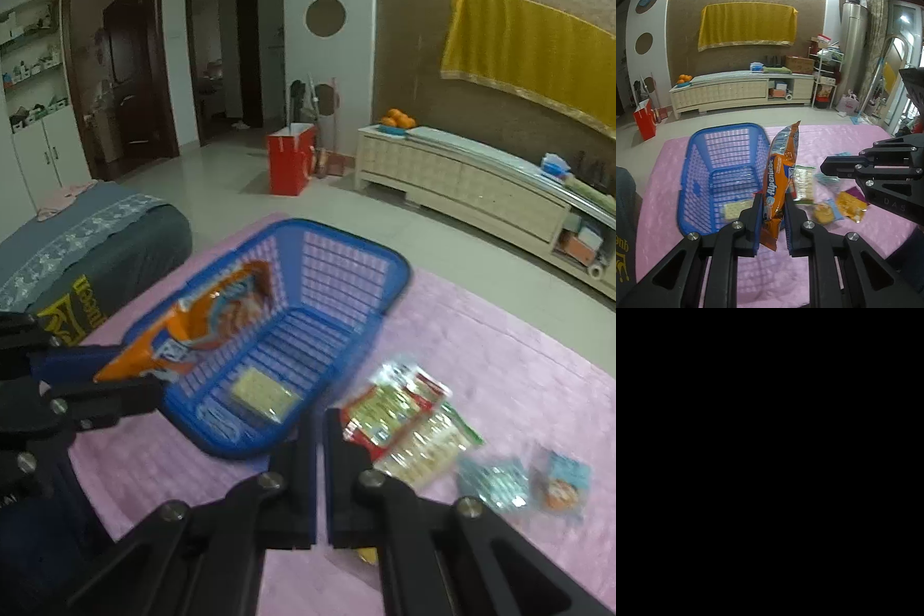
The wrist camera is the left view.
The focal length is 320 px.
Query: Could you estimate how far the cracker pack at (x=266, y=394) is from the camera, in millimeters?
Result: 335 mm
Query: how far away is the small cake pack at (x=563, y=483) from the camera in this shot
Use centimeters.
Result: 21.2 cm
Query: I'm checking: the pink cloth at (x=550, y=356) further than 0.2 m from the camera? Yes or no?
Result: Yes
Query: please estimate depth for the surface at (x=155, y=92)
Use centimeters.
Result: 212.1 cm
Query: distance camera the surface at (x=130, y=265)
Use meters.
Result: 0.682 m
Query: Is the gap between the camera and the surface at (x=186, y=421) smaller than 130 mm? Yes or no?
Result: No
